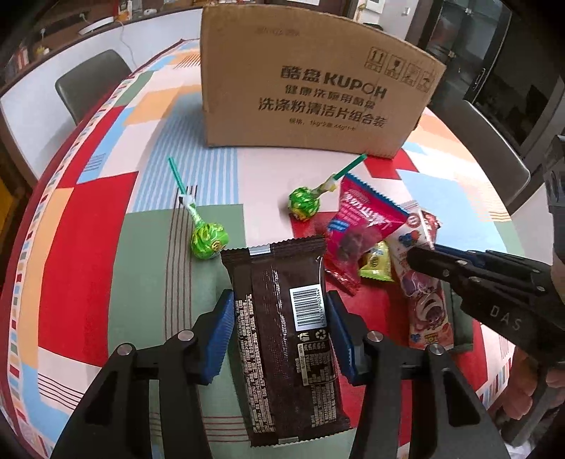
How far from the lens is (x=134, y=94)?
27.9 cm

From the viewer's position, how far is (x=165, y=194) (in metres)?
0.174

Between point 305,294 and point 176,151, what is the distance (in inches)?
7.89

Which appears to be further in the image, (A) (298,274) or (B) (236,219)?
(B) (236,219)

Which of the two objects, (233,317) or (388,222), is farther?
(388,222)

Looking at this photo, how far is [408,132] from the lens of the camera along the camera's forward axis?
198 mm

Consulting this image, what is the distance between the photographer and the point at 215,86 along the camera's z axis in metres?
0.144

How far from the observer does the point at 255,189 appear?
0.616 feet

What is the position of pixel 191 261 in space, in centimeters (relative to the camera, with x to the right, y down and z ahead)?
(-6.4, 1.6, 14.8)

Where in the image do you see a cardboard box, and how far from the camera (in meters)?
(304, 88), 0.156 meters

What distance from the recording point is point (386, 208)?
0.141 m

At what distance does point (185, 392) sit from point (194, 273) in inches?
4.05

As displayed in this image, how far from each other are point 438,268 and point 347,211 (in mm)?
74

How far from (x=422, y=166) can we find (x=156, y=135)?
36.8 centimetres

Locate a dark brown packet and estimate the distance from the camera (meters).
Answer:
(279, 318), 0.106 meters

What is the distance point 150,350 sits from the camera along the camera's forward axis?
6.8 centimetres

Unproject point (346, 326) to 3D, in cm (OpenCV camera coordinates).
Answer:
(2.8, 3.6, 8.4)

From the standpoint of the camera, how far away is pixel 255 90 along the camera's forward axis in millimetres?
154

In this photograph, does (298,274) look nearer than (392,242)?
Yes
